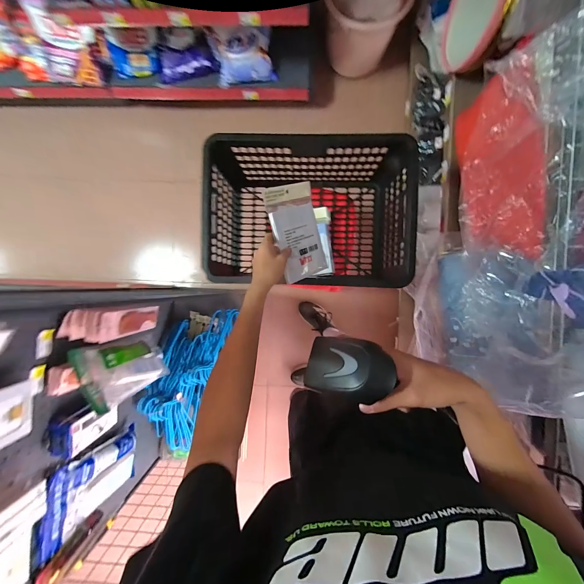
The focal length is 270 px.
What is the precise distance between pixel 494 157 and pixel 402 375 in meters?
0.58

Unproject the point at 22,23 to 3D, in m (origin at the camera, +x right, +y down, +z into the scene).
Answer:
(-1.104, -1.100, 1.104)

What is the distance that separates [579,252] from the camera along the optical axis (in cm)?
42.7

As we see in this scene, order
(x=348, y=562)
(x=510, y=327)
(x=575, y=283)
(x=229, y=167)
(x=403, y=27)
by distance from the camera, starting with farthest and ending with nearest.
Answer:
(x=403, y=27) > (x=229, y=167) > (x=510, y=327) > (x=575, y=283) > (x=348, y=562)

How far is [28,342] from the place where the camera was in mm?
570

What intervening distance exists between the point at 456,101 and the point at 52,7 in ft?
4.38

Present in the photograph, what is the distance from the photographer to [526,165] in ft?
1.77

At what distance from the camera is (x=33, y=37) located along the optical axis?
112.8 centimetres

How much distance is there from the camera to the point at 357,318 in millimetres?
1328

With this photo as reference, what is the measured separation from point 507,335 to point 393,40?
1343 millimetres

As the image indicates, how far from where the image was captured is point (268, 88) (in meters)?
1.15

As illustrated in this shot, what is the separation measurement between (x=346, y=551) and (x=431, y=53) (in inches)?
61.24

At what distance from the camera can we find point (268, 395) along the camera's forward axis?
1394 millimetres

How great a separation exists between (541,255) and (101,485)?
122.5 cm

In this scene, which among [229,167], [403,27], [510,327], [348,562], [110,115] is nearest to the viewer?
[348,562]

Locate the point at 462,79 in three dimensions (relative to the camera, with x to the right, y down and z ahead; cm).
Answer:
(49.0, -61.1, 77.6)

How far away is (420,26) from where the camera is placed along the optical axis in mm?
1111

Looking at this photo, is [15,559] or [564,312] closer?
[564,312]

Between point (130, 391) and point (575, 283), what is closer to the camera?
point (575, 283)

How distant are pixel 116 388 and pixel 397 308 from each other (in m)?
1.09

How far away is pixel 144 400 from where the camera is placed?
3.333ft

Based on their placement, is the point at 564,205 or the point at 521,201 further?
the point at 521,201

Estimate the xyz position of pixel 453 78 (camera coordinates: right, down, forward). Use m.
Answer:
(0.480, -0.637, 0.804)
